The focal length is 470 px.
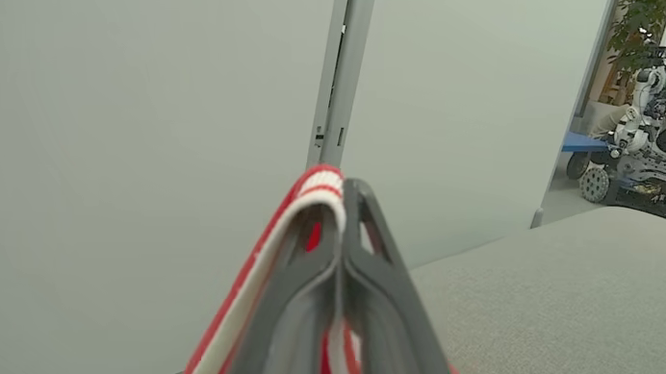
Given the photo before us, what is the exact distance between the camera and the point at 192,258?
2.325 ft

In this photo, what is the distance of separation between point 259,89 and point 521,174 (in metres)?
0.945

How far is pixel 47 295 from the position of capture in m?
0.580

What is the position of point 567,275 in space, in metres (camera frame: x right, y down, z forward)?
(0.359, 0.135, 0.722)

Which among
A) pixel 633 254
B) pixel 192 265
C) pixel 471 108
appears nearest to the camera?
pixel 192 265

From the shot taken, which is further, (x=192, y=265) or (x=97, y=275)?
(x=192, y=265)

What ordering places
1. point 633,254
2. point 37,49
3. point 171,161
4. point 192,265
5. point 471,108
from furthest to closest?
point 471,108 → point 633,254 → point 192,265 → point 171,161 → point 37,49

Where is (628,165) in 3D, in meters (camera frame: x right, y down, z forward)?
(1.594, -0.115, 2.515)

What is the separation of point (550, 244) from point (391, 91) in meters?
0.405

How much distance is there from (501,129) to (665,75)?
6.105 feet

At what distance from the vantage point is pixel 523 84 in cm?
118.3

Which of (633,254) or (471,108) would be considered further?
(471,108)

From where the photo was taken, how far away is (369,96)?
84.2 centimetres

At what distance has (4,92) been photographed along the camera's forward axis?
0.470 m

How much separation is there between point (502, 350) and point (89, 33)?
578 mm

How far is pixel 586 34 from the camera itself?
132.3 cm

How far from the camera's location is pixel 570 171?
2906 mm

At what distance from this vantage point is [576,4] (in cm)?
122.3

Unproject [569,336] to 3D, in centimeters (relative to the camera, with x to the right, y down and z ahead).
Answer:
(27.9, 17.6, 55.9)

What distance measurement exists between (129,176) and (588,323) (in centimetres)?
60.9

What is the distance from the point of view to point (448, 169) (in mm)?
1093

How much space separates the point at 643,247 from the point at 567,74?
60.1cm

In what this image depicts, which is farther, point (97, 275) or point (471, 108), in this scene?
point (471, 108)
